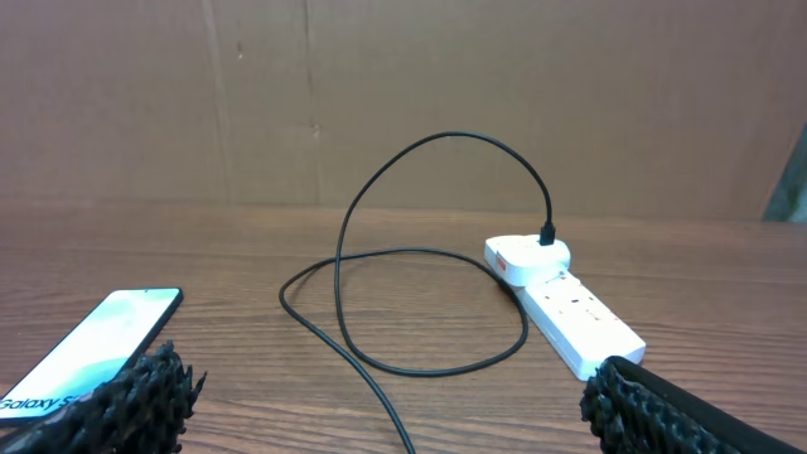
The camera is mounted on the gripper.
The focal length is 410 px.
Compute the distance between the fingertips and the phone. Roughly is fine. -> 37 cm
